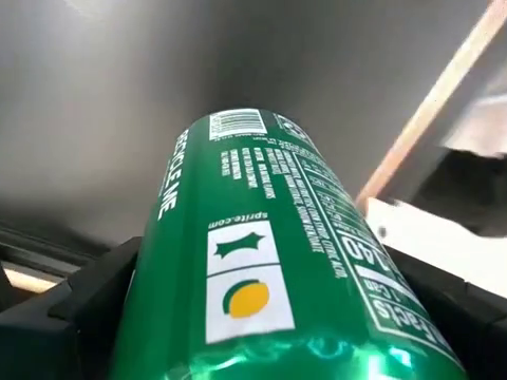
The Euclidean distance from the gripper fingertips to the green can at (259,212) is 4.4 cm.
